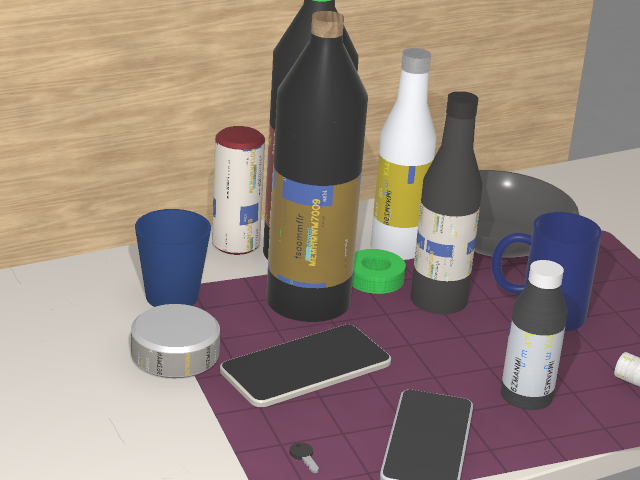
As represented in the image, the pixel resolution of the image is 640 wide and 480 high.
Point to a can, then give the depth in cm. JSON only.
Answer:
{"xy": [238, 189], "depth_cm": 153.5}

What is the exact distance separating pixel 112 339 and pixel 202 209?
511 mm

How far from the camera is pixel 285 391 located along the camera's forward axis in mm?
1342

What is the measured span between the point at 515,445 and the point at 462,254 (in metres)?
0.237

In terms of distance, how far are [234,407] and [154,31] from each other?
598 mm

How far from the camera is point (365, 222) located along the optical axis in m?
1.663

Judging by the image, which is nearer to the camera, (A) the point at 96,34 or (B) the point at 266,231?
(B) the point at 266,231

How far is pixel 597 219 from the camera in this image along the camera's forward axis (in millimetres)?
1707

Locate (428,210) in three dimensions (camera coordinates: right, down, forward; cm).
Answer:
(10.9, -3.0, 144.9)

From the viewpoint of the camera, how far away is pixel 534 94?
2.090 m

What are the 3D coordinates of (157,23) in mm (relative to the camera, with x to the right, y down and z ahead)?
(-197, -262, 1747)

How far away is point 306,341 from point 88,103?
50.4 centimetres

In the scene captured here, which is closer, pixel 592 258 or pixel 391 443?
pixel 391 443

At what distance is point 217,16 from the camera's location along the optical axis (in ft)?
5.847

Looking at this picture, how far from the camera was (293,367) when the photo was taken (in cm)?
137.8

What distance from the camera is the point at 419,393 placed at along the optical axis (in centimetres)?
135.3

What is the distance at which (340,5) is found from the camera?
1.861 meters

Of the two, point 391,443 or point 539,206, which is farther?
point 539,206
